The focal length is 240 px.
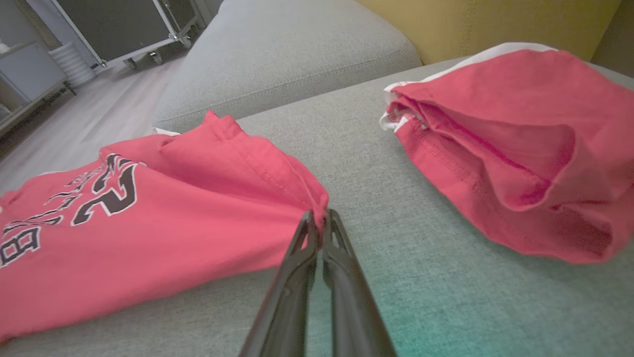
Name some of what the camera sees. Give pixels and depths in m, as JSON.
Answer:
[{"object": "cloth", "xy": [148, 218], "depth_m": 0.169}]

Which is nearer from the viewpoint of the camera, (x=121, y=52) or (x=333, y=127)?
(x=333, y=127)

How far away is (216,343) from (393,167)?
0.150 m

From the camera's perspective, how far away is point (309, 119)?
24.9 cm

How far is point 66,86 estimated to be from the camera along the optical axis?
6.864ft

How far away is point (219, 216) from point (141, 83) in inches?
90.71

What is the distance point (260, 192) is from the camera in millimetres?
150

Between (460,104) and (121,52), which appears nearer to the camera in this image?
(460,104)

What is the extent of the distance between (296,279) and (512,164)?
0.330 ft

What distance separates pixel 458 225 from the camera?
0.135 metres

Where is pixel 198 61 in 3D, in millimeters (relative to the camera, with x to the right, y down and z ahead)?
(-271, -315, 552)

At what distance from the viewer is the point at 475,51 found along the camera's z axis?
1.300 feet

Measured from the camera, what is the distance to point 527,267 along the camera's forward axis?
0.114 metres

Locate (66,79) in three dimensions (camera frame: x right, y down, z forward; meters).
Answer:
(-2.238, -1.064, 2.062)

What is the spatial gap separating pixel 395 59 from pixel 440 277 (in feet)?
1.440

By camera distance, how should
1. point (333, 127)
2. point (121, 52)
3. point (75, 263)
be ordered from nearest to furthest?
point (75, 263) → point (333, 127) → point (121, 52)

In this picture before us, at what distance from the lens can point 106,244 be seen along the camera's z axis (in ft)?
0.529

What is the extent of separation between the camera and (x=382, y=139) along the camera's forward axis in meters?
0.198
